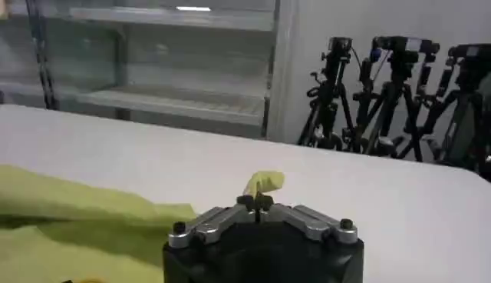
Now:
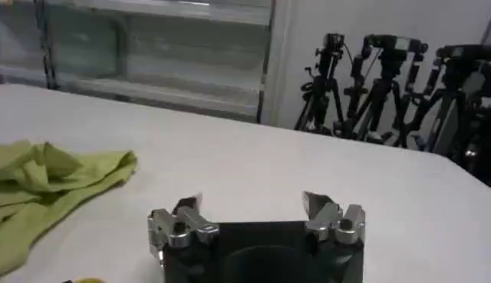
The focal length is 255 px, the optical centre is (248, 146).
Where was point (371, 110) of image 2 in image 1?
[381, 115]
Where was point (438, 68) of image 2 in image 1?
[451, 69]
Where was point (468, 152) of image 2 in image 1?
[488, 158]
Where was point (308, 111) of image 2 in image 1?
[315, 119]
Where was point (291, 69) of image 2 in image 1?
[295, 74]
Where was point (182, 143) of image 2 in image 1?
[185, 168]
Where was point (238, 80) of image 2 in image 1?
[241, 87]
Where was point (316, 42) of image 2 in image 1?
[321, 46]
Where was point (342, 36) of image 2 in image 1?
[350, 40]
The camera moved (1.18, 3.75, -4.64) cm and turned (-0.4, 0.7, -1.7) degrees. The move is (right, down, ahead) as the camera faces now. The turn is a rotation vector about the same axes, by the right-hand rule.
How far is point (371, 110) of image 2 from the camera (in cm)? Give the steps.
Match in image 1: (381, 115)
Lens distortion: small
With the camera's turn undone = (381, 115) rotated by (0.4, -0.7, 1.7) degrees = (378, 117)
Disparity in x = 378 − 371 = 7 px, too small to triangulate
Depth by eye ≈ 113.0 cm
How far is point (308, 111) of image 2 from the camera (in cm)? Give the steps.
Match in image 1: (315, 119)
Lens distortion: small
With the camera's turn undone = (315, 119) rotated by (0.4, -0.7, 1.7) degrees = (313, 119)
Disparity in y = 119 − 111 = 8 px, too small to triangulate
Depth by eye ≈ 112.6 cm
